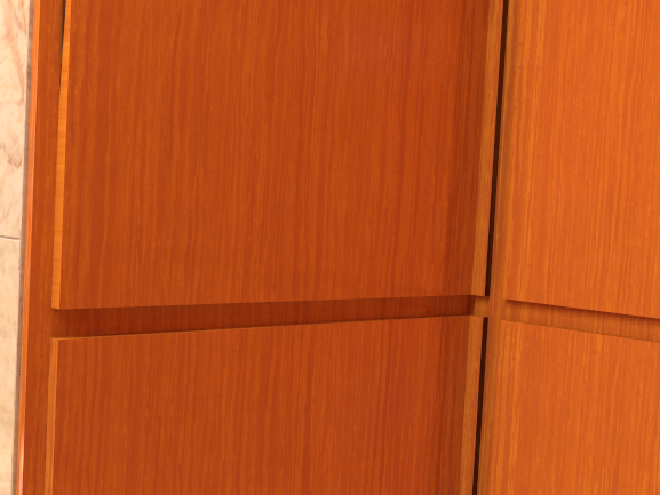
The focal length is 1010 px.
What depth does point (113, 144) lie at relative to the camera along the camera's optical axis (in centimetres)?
172

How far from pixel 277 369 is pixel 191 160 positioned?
455 mm

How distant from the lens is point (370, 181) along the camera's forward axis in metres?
2.14

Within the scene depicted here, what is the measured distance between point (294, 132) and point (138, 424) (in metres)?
0.63

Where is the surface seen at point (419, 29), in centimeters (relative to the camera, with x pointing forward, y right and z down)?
(221, 20, -48)

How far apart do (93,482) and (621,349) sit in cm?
110

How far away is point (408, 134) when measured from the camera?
7.26ft

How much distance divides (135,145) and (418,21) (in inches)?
30.2

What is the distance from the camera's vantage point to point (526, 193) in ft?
7.52

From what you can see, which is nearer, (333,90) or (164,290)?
(164,290)

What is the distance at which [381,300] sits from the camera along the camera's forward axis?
2228 mm

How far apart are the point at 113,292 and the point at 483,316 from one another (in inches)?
39.2

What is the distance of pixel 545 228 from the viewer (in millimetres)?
2255

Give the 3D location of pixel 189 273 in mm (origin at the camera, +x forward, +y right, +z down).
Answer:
(1838, -252, 48)

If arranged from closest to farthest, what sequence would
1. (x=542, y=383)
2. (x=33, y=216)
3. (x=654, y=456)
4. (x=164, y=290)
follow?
(x=33, y=216), (x=164, y=290), (x=654, y=456), (x=542, y=383)

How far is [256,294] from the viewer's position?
1949 millimetres

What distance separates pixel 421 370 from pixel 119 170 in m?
0.90

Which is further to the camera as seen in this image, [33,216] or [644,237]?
[644,237]

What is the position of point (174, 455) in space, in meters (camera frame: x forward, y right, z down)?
(1.84, -0.28, 0.38)

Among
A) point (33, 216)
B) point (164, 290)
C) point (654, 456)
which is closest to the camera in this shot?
point (33, 216)

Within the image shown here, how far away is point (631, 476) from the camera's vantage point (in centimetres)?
209

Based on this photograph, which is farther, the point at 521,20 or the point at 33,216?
the point at 521,20

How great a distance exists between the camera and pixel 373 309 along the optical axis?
2213 mm
